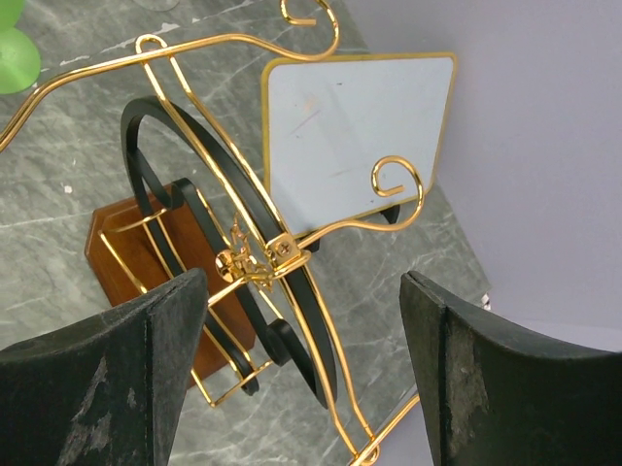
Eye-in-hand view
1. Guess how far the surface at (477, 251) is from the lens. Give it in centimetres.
It's roughly 68.1 cm from the lens.
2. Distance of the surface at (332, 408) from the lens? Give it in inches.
Roughly 9.0 in from the viewpoint.
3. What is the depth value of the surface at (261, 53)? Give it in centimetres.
Estimated at 51.8 cm.
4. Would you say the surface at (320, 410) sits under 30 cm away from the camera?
No
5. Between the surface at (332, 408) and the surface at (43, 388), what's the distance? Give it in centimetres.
Best guess: 19.5 cm.
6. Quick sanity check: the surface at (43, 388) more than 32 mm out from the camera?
Yes
